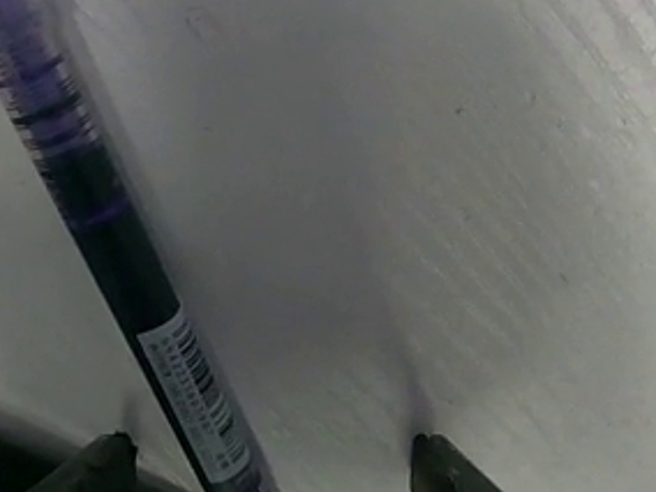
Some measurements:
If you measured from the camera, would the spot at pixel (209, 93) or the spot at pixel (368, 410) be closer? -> The spot at pixel (209, 93).
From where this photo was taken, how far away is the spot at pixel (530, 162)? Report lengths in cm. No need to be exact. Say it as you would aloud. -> Thirteen centimetres.
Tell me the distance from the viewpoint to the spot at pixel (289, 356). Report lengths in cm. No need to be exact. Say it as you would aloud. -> Fifteen centimetres.
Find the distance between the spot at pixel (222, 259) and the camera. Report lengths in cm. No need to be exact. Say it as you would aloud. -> Fourteen centimetres.
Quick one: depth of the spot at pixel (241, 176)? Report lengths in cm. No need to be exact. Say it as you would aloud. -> Thirteen centimetres.
